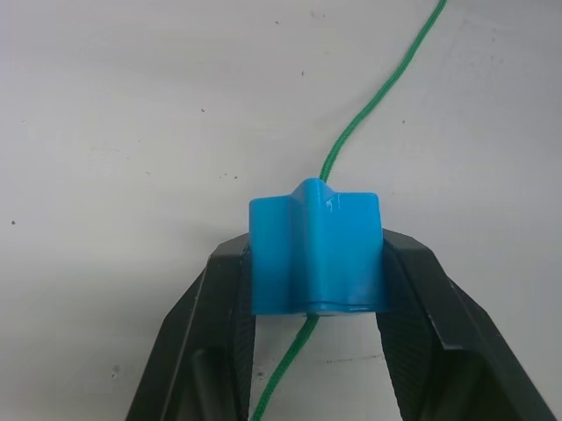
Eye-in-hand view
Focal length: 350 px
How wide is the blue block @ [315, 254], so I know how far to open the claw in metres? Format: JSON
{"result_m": 0.032}
